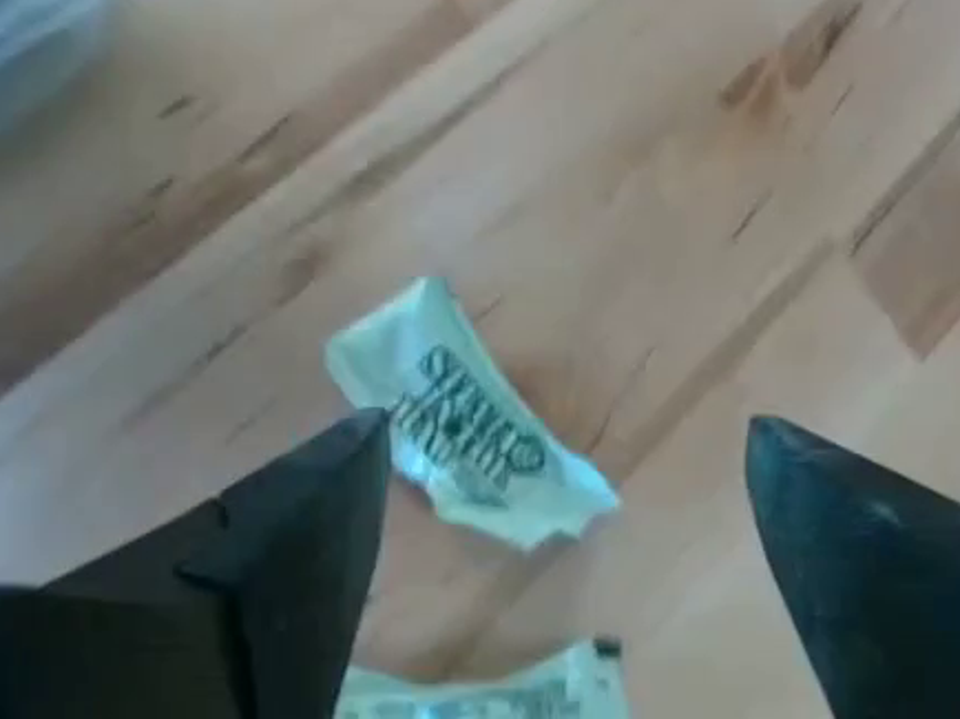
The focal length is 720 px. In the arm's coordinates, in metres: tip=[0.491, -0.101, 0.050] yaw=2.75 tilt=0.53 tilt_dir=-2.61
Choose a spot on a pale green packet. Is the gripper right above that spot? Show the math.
Pale green packet: at (512, 485)
Going straight down, the gripper lands at: (498, 433)
Offset right in the picture ≈ 0.003 m
Offset up in the picture ≈ -0.011 m
Picture right, in the arm's axes = (cos(yaw), sin(yaw)) = (cos(2.75), sin(2.75)) = (-0.924, 0.382)
Picture up, in the arm's axes = (-sin(yaw), cos(yaw)) = (-0.382, -0.924)
Move = offset right × picture right + offset up × picture up = 0.003 × (-0.924, 0.382) + (-0.011) × (-0.382, -0.924) = (0.001, 0.011) m
Target = tip + move = (0.491, -0.101) + (0.001, 0.011) = (0.492, -0.090) m
Distance to move = √(0.001² + 0.011²) = 0.011 m
Lined up (within 0.02 m)? 0.011 < 0.02, so yes
